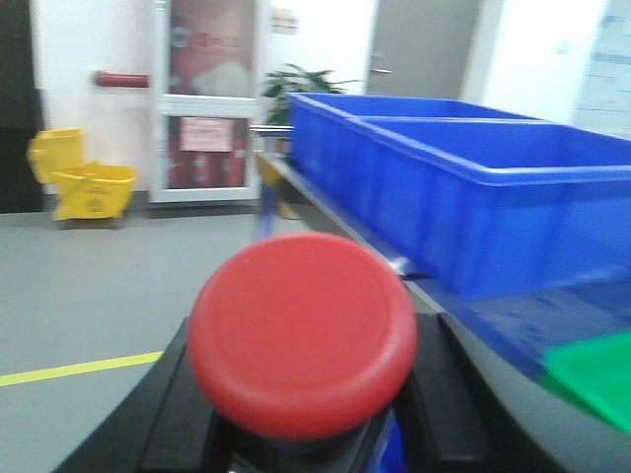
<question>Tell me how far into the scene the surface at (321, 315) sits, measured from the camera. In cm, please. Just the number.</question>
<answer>8.6</answer>
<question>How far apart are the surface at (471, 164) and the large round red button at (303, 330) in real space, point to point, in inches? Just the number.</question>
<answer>20.4</answer>
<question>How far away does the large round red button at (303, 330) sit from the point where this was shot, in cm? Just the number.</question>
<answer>8.4</answer>
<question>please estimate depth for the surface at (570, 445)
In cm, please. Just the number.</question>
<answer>6.6</answer>
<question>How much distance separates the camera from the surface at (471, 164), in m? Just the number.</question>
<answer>0.561</answer>
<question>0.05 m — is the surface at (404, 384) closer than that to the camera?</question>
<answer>no</answer>
